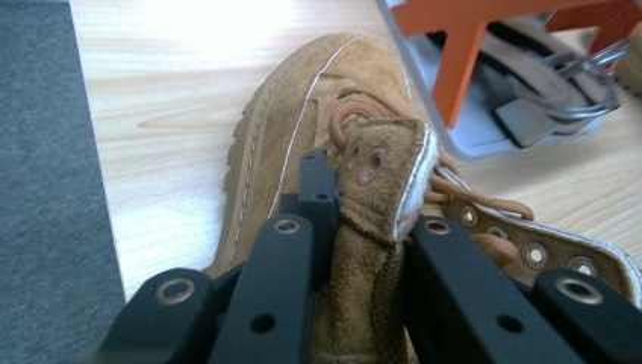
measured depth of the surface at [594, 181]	366 mm.
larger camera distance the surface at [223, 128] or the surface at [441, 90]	The surface at [441, 90].
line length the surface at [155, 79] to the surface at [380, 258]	231 mm.
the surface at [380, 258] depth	79 mm.
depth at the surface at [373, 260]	79 mm.
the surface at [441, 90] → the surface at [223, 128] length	196 mm.
